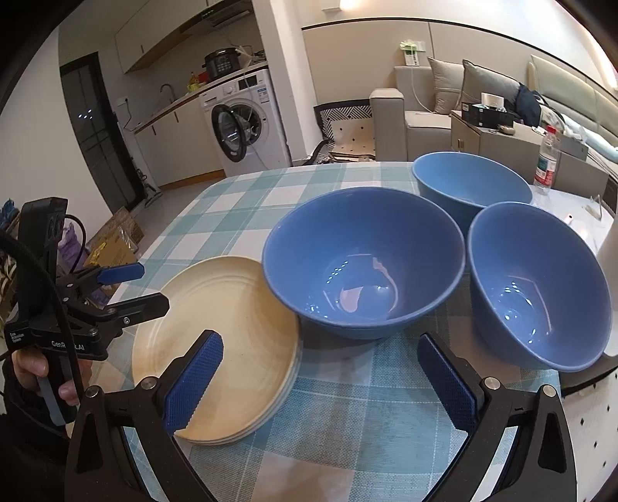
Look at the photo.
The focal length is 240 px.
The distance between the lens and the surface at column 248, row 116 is 55.2 inches.
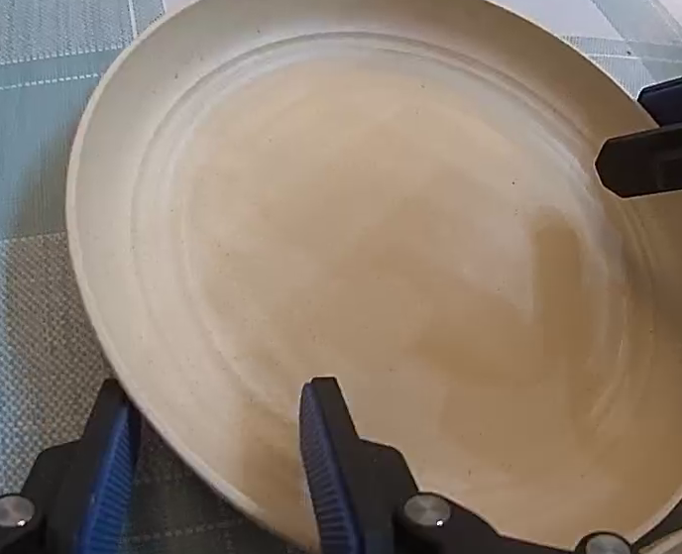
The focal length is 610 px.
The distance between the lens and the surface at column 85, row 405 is 5.3 inches.
